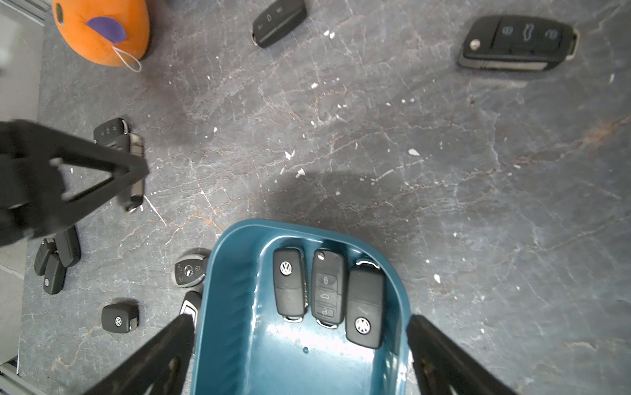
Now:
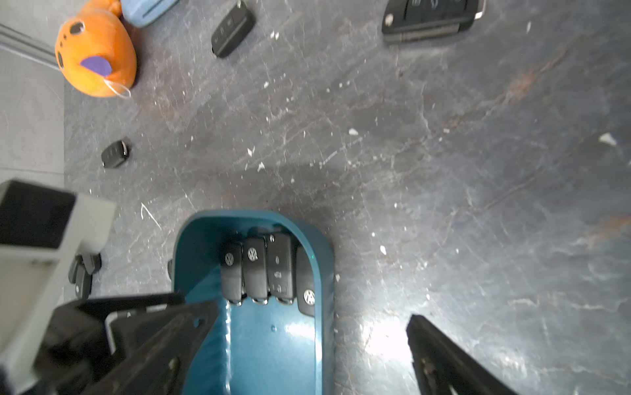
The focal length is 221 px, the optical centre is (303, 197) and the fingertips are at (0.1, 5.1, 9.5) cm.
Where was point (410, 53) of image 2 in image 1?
[485, 81]
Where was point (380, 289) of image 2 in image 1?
[430, 319]
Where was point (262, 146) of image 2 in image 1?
[304, 152]
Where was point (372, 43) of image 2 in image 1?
[444, 64]
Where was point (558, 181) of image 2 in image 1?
[627, 233]
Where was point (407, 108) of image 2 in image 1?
[476, 137]
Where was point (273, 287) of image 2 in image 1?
[317, 308]
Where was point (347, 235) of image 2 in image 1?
[397, 259]
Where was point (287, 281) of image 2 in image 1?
[336, 304]
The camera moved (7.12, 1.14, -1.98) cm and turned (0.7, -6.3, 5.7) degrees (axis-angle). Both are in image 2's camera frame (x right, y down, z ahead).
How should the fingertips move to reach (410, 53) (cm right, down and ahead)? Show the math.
In image 1: (485, 81)
Lens distortion: small
With the camera's turn undone = (485, 81) rotated by (-0.7, 6.3, -5.7) degrees = (514, 52)
Parallax in x = 514 - 410 = 104 px
Pixels from centre = 514 - 303 = 211 px
Depth = (focal length * move right - pixels from centre * move ahead) / parallax = (221 * 7.12 - 211 * (-1.98)) / 104 = (1573.52 - (-417.78)) / 104 = 1991.3 / 104 = 19.1 cm
Right of the camera ~ 9.3 cm
Down from the camera ~ -11.6 cm
Offset = (right, down, depth) - fingertips = (9.3, -11.6, 19.1) - (0.1, 5.1, 9.5) = (9.2, -16.7, 9.6) cm
Is that point where the fingertips would close? no
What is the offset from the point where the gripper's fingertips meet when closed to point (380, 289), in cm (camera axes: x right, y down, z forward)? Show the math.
In image 1: (430, 319)
Lens distortion: small
With the camera's turn undone = (430, 319) rotated by (-0.7, 6.3, -5.7) degrees = (479, 317)
Parallax in x = 479 - 380 = 99 px
Pixels from centre = 479 - 303 = 176 px
Depth = (focal length * move right - pixels from centre * move ahead) / parallax = (221 * 7.12 - 176 * (-1.98)) / 99 = (1573.52 - (-348.48)) / 99 = 1922 / 99 = 19.4 cm
Right of the camera ~ 6.7 cm
Down from the camera ~ 7.5 cm
Offset = (right, down, depth) - fingertips = (6.7, 7.5, 19.4) - (0.1, 5.1, 9.5) = (6.6, 2.4, 9.9) cm
Is that point where the fingertips would close? no
